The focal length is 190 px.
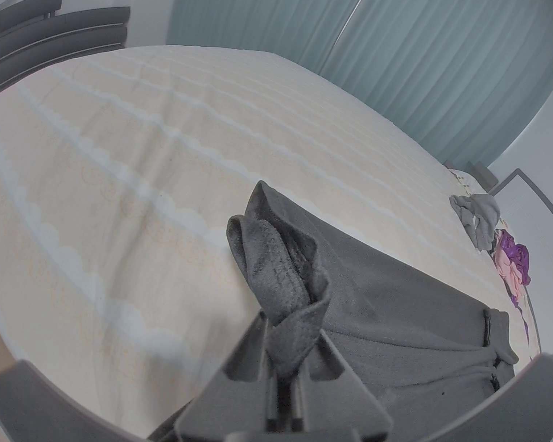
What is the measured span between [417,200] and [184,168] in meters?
0.414

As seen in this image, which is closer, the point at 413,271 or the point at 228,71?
the point at 413,271

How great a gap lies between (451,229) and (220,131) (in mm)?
512

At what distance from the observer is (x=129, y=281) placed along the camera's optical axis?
3.59 inches

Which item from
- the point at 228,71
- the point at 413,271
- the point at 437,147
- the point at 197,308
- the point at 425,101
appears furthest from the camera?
the point at 437,147

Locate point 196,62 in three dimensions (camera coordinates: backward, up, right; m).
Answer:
(-0.347, 0.381, -0.199)

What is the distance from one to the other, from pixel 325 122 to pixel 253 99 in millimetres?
162

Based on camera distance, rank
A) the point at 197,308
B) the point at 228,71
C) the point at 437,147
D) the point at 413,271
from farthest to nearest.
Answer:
the point at 437,147, the point at 228,71, the point at 413,271, the point at 197,308

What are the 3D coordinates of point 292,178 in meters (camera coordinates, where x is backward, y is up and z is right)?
(-0.205, 0.047, 0.017)

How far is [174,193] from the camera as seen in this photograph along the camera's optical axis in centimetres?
13.9

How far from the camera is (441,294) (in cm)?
18.2

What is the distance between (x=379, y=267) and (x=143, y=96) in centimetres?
35.6

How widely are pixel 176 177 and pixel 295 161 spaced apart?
14.1 centimetres

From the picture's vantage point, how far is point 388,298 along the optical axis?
0.500 ft

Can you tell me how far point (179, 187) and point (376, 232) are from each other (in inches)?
8.42

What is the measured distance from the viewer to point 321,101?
1.557 feet

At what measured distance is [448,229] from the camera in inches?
13.05

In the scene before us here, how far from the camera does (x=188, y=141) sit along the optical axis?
177 millimetres

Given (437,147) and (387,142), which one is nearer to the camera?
(387,142)

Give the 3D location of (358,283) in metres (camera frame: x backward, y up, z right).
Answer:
(-0.148, -0.054, 0.069)

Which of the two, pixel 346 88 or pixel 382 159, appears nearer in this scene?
pixel 382 159

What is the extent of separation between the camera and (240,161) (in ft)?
0.621

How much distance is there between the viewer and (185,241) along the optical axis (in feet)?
0.396
